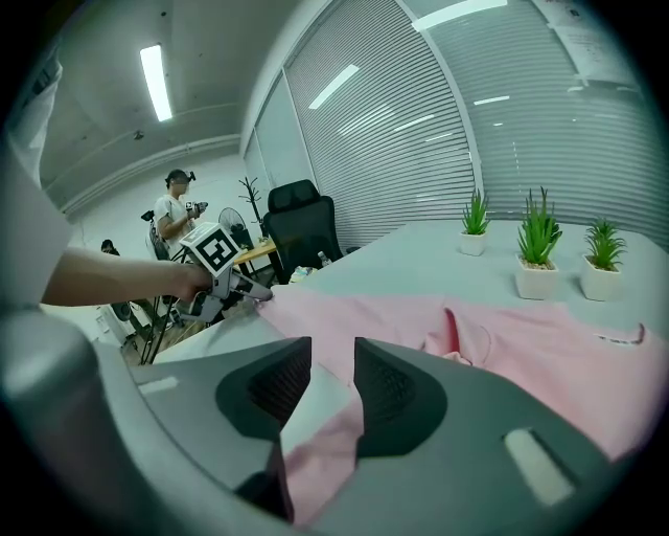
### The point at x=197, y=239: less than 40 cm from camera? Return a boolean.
True

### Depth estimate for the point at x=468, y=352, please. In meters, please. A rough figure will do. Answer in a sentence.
In camera coordinates, the point at x=468, y=352 has a depth of 0.10 m.

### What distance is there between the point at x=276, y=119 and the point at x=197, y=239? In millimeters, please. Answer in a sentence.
The vector from the point at x=276, y=119 to the point at x=197, y=239 has a length of 1886 mm.

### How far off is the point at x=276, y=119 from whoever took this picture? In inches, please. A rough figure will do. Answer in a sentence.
Relative to the camera, the point at x=276, y=119 sits at a depth of 51 in.

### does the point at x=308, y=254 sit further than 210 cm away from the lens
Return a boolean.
False

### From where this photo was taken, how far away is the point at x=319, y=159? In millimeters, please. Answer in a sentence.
The point at x=319, y=159 lies at roughly 1100 mm from the camera.

